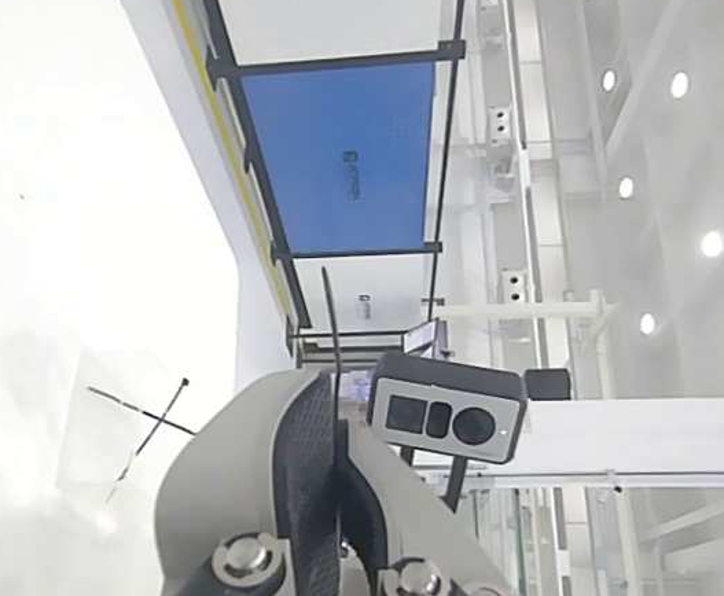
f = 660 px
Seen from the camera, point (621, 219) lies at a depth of 5.5 m.
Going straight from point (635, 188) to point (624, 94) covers 0.8 m.
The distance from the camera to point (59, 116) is 0.4 m.
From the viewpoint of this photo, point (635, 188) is 5.5 m away.
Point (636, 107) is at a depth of 5.4 m.
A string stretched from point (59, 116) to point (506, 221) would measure 5.4 m.
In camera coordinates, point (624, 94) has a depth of 5.6 m.
